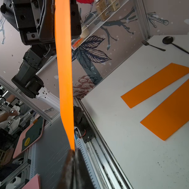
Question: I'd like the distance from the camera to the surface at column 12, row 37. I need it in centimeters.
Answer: 55.0

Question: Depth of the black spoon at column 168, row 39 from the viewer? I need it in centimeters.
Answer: 74.4

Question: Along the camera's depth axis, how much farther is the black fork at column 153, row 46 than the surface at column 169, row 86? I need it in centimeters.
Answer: 24.1

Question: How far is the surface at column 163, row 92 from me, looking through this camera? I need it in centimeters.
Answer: 56.3

